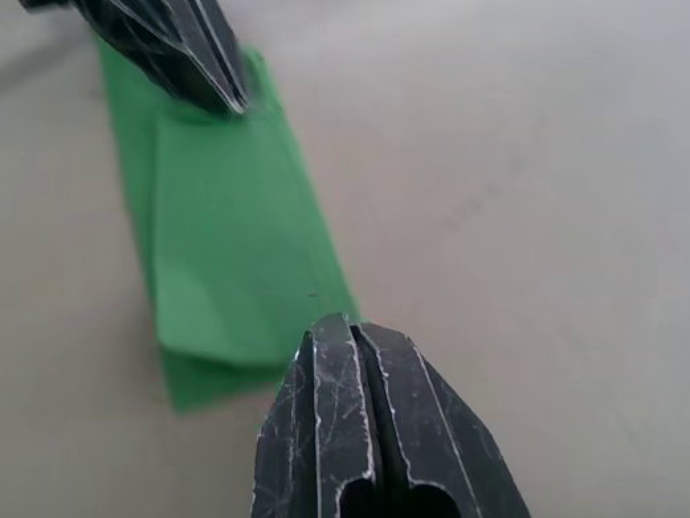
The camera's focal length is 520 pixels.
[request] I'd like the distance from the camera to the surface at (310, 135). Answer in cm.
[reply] 14.8 centimeters
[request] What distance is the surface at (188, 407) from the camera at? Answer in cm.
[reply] 10.4 centimeters
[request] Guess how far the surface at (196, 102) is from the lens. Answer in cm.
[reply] 13.9 centimeters
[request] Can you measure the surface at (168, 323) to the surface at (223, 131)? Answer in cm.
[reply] 6.2 centimeters
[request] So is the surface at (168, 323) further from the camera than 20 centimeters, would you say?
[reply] no
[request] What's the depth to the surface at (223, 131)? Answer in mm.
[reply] 149 millimeters
